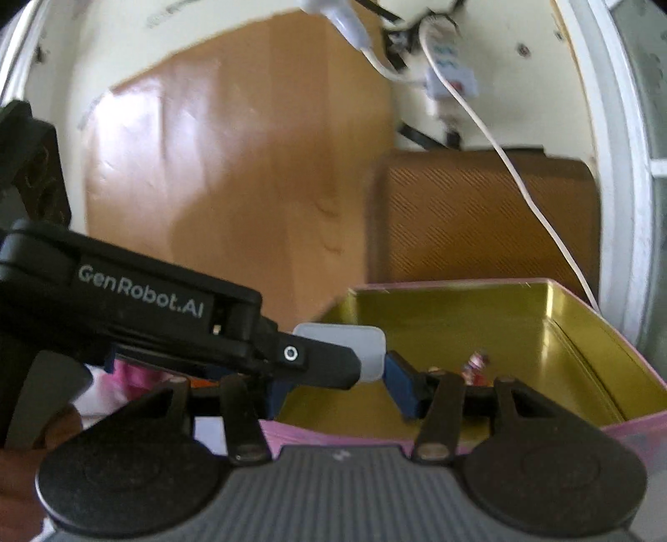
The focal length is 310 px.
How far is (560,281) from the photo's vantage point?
1.117 feet

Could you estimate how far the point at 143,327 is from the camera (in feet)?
0.225

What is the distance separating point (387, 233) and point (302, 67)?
0.886 ft

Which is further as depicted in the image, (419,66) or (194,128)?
(194,128)

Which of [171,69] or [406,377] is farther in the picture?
[171,69]

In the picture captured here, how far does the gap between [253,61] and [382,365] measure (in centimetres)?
47.5

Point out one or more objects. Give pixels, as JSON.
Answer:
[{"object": "block", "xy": [354, 344]}]

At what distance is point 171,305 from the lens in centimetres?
7.4

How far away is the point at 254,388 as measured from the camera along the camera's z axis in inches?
3.66

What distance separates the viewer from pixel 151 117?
17.04 inches

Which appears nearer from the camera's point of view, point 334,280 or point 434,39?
point 434,39

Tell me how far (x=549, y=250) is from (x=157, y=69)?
739mm

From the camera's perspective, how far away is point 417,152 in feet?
1.140

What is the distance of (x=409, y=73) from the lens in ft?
1.106

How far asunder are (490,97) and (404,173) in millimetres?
171

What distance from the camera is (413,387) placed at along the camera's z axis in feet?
0.320

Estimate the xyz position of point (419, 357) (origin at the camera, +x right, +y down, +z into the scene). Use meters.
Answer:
(0.090, 0.078, 0.343)

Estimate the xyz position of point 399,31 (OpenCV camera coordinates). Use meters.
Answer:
(0.081, -0.356, 0.310)
